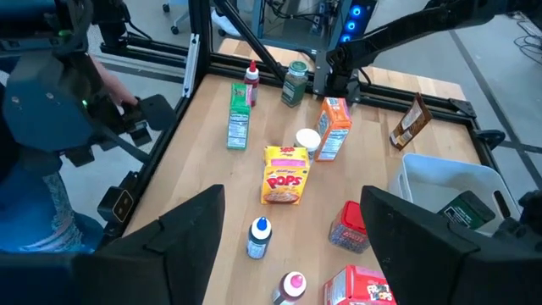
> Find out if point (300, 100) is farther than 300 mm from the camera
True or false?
true
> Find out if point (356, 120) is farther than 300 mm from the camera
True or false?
true
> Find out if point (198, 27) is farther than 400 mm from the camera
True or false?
true
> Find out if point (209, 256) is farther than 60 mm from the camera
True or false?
true
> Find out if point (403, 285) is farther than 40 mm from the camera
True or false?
true
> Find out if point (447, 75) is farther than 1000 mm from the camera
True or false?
true
